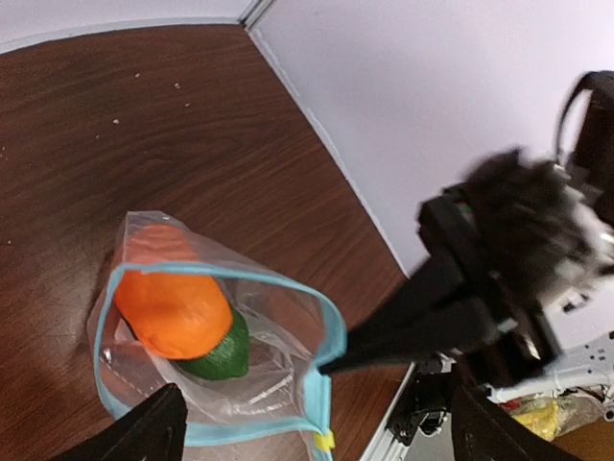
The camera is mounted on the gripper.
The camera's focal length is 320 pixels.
Q: The spot at pixel (376, 183) is less than 240 millimeters from camera, true?
A: Yes B: No
A: B
Q: Which is at a greater distance from the camera, the spot at pixel (160, 424) or the spot at pixel (81, 331)?
A: the spot at pixel (81, 331) B: the spot at pixel (160, 424)
A: A
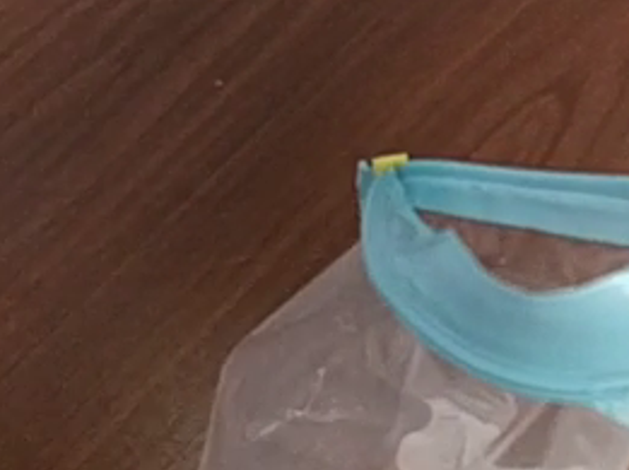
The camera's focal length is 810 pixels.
Q: The spot at pixel (196, 338) is less than 200 millimeters from camera, true?
A: Yes B: No
A: B
Q: Which is at a greater distance from the camera, the spot at pixel (309, 102) or the spot at pixel (80, 447)?
A: the spot at pixel (309, 102) B: the spot at pixel (80, 447)
A: A
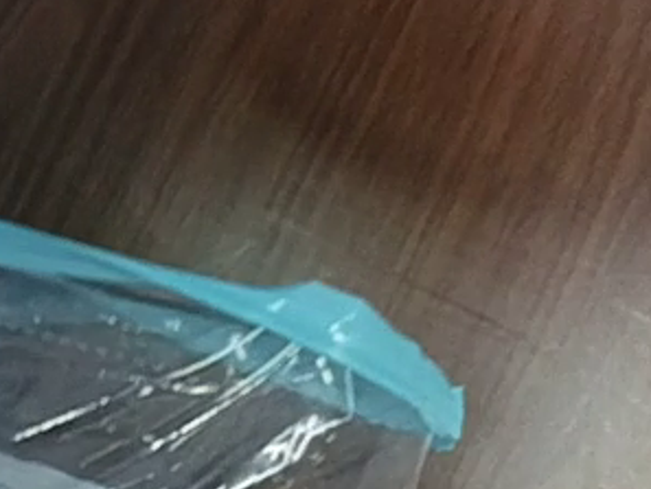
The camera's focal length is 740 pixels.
Q: The spot at pixel (349, 433) is less than 100 millimeters from camera, true?
A: Yes B: No
A: B
